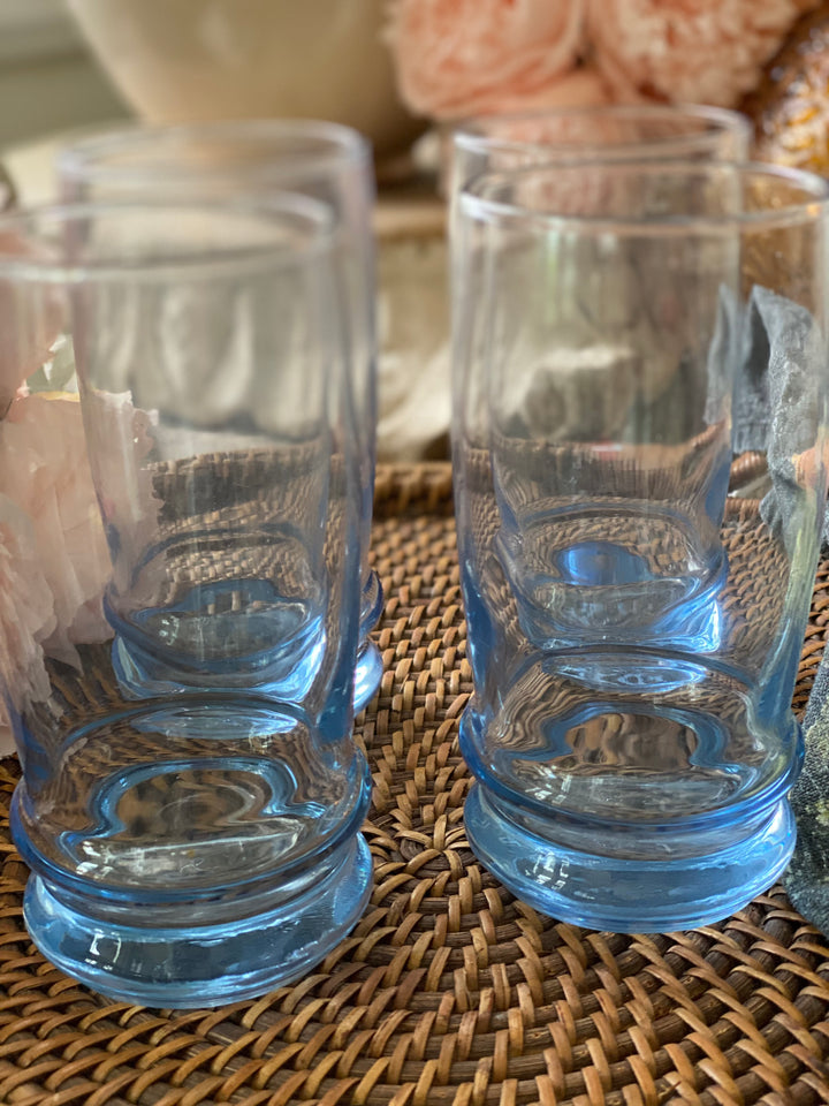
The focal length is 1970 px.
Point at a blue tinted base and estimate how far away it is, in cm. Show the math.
Location: (207, 945)
Opposite edges: (48, 959), (356, 921)
Span in the image = √((356 - 48)² + (959 - 921)²) = 310 px
Actual span ≈ 6.0 cm
Distance from the camera = focal length × actual span / span in the image = 1970 × 6.0 / 310 = 38.1 cm
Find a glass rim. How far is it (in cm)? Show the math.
Location: (213, 130)
Opposite edges: (56, 153), (367, 139)
Span in the image = √((367 - 56)² + (153 - 139)²) = 311 px
Actual span ≈ 6.6 cm
Distance from the camera = focal length × actual span / span in the image = 1970 × 6.6 / 311 = 41.8 cm
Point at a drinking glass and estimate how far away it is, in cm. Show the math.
Location: (264, 175)
Opposite edges: (204, 125), (374, 691)
Span in the image = √((374 - 204)² + (691 - 125)²) = 591 px
Actual span ≈ 12.0 cm
Distance from the camera = focal length × actual span / span in the image = 1970 × 12.0 / 591 = 40.0 cm
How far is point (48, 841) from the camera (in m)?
0.384
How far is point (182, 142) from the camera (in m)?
0.424
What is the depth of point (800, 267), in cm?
36.7
